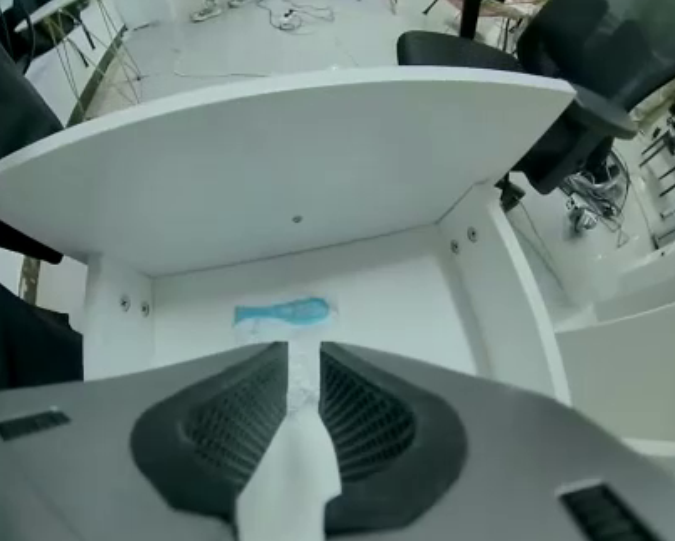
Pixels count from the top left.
What's the as-the-crow-flies distance from the open desk drawer at [407, 283] to the spot at pixel [516, 87]?
about 19.3 cm
Could you estimate how far the spot at pixel [87, 101] is from the camera?
about 90.5 cm
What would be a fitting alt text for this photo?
A gripper's view looking down into an open white drawer in a room with office chairs and cables on the floor.
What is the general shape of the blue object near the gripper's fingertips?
It is long and narrow, with one end wider and rounded.
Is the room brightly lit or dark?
Brightly lit
If I'm looking through this camera, how far away is the open desk drawer at [407, 283]?
about 26.1 cm
